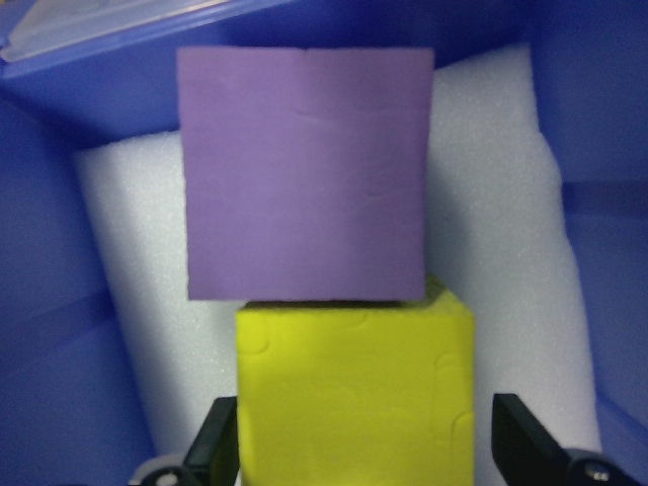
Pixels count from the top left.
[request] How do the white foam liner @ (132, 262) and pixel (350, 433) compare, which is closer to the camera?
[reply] Pixel (350, 433) is closest.
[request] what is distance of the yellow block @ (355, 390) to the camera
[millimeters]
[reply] Around 118 mm.
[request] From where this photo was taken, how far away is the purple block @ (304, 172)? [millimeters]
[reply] It's roughly 113 mm from the lens.
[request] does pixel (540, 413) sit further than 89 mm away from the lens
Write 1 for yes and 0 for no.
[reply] 1
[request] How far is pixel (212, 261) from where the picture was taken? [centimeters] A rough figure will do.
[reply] Roughly 11 cm.
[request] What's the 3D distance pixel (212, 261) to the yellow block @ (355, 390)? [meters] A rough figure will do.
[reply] Best guess: 0.05 m.
